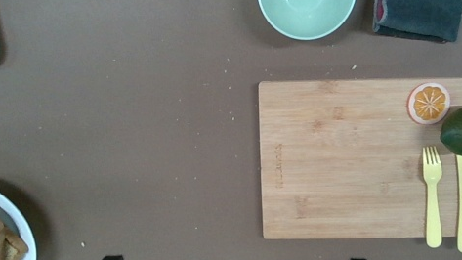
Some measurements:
Do you know how wide the orange slice is?
(A) 57 millimeters
(B) 29 millimeters
-> (A) 57 millimeters
How far off is the cutting board from whoever took this picture?
(A) 3654 millimeters
(B) 1015 millimeters
(C) 535 millimeters
(D) 1926 millimeters
-> (C) 535 millimeters
what is distance between the orange slice seen at (429,101) and the fork seen at (433,171)
(A) 100 millimeters
(B) 189 millimeters
-> (A) 100 millimeters
Range to the orange slice?
(A) 918 millimeters
(B) 512 millimeters
(C) 1646 millimeters
-> (B) 512 millimeters
